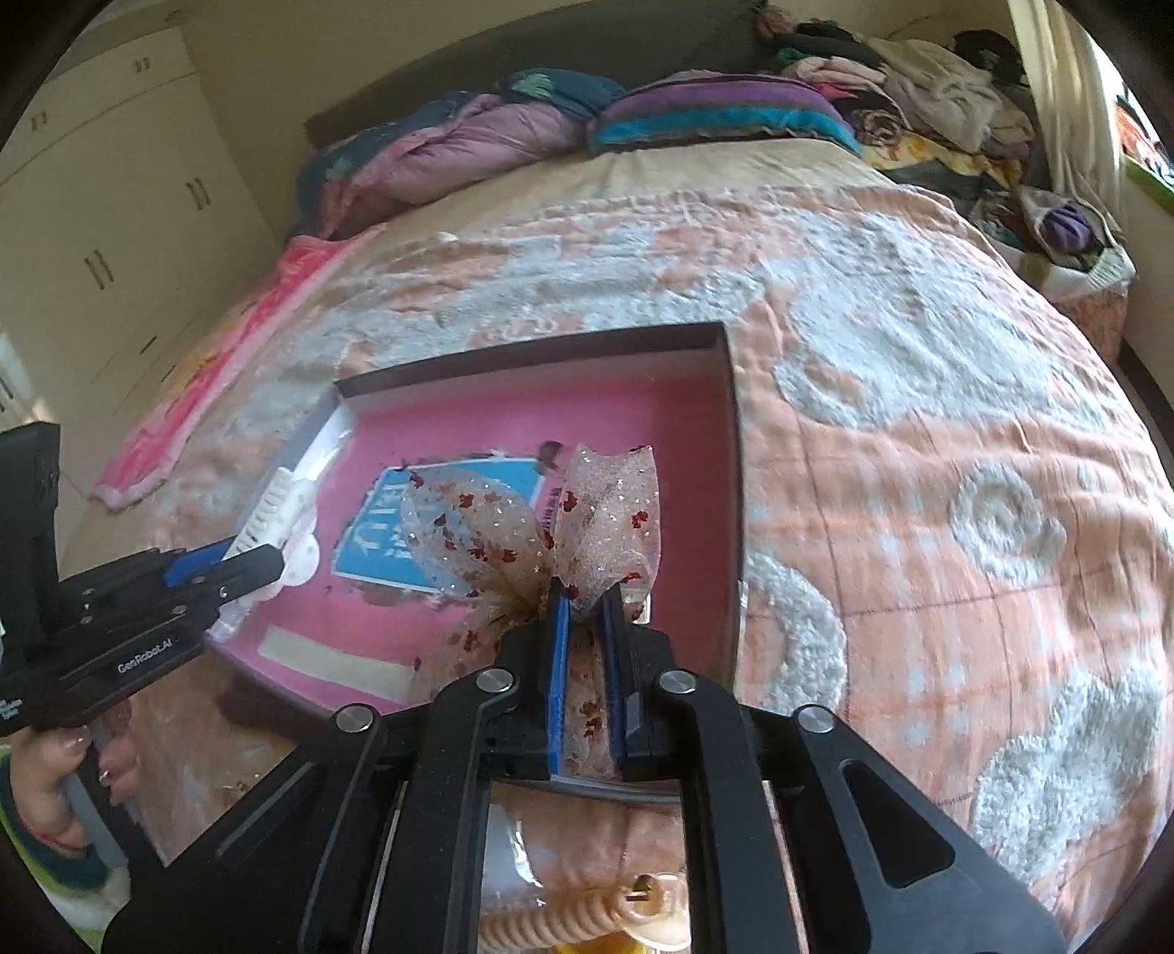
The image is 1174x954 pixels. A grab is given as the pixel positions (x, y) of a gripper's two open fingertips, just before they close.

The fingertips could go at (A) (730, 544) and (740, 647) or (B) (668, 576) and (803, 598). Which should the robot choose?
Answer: B

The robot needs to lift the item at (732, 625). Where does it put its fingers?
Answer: [[700, 580], [770, 582]]

